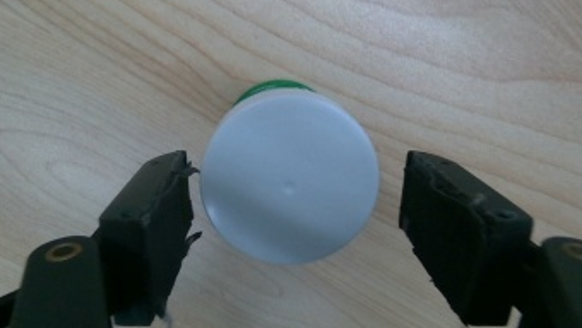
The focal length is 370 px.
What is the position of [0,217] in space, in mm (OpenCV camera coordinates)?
(-112, 21, 136)

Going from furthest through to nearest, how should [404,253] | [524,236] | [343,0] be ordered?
[404,253] > [343,0] > [524,236]

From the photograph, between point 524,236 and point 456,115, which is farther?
point 456,115

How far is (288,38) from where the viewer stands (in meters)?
0.124

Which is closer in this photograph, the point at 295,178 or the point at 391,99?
the point at 295,178

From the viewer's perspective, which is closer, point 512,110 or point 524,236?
point 524,236

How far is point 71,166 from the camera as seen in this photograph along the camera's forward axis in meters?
0.132

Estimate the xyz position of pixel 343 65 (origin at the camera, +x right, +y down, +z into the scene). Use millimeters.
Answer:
(18, -34, 128)

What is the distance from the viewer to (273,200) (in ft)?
0.297

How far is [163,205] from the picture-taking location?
7.5 cm

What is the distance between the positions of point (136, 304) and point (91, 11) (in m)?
0.098

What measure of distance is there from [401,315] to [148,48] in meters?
0.144

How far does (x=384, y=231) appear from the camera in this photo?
0.483 feet

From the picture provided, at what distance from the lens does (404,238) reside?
0.149m

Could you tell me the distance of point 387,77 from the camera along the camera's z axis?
0.130 meters

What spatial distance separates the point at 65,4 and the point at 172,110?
0.048m

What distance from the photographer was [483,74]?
0.132 m

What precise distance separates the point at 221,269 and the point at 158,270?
3.13 inches

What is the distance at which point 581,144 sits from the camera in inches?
5.59

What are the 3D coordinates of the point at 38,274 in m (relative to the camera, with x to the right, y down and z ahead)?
(-0.041, 0.018, 0.058)

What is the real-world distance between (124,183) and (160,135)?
0.024 meters

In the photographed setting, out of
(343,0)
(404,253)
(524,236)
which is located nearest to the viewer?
(524,236)

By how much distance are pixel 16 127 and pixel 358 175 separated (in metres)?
0.122
